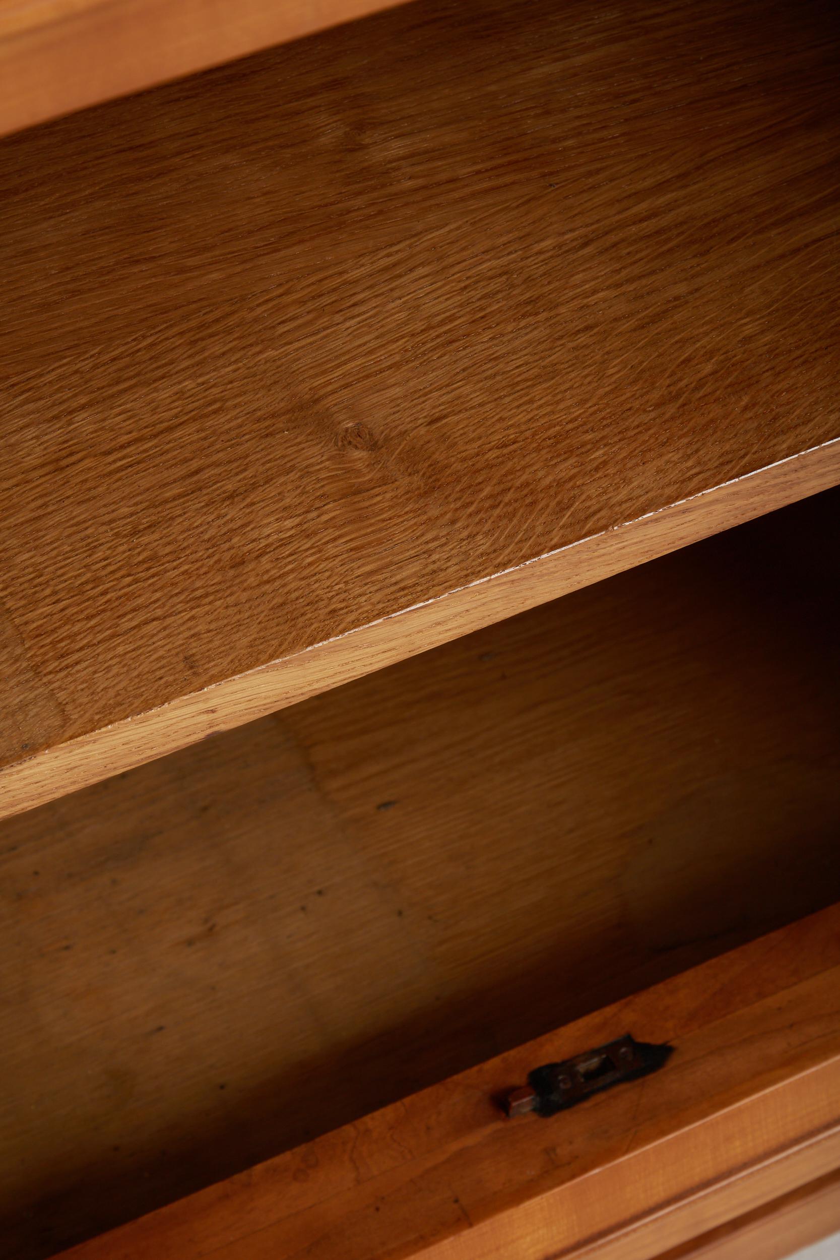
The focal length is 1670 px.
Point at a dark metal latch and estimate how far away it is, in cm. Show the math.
Position in the image: (586, 1076)
Opposite edges: (503, 1105), (671, 1046)
Apparent size = sqrt((671 - 503)^2 + (1105 - 1046)^2) = 178 px
Actual size ≈ 7.2 cm
Distance from the camera = focal length * actual size / apparent size = 1670 * 7.2 / 178 = 67.6 cm
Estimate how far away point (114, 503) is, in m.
0.61
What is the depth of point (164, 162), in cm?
70.0
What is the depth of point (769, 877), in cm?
80.6
